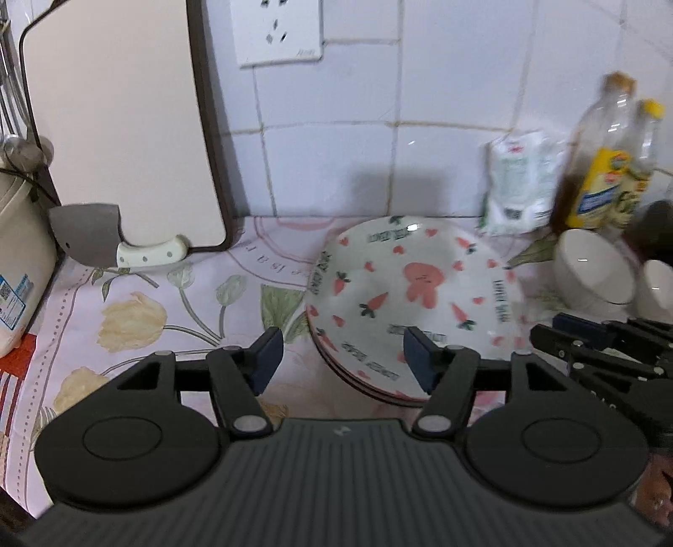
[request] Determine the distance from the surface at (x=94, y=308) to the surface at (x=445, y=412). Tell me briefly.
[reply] From the surface at (x=94, y=308) to the surface at (x=445, y=412) it is 16.3 in.
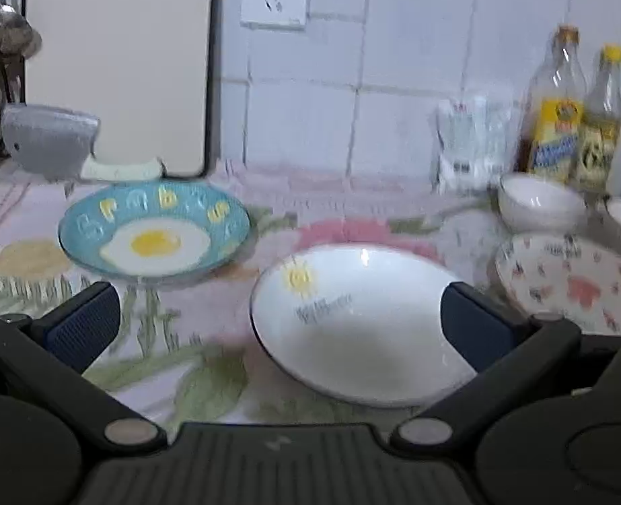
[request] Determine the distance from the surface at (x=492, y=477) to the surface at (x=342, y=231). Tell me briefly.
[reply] From the surface at (x=492, y=477) to the surface at (x=342, y=231) it is 21.9 in.
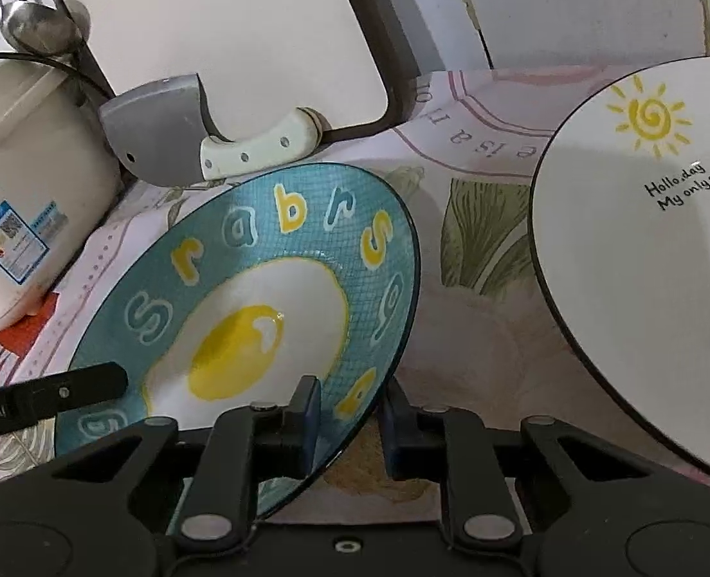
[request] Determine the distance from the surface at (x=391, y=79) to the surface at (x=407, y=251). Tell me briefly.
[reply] From the surface at (x=391, y=79) to the surface at (x=407, y=251) it is 5.8 in.
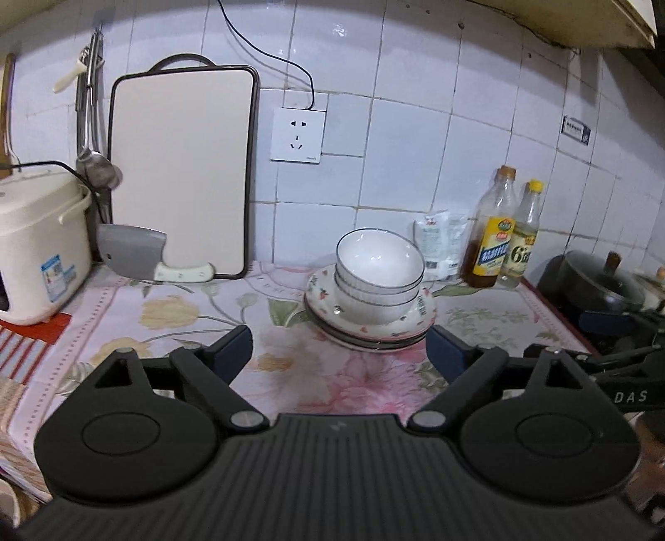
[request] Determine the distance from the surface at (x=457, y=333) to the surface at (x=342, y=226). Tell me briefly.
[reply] From the surface at (x=457, y=333) to the surface at (x=342, y=226) it is 11.2 in.
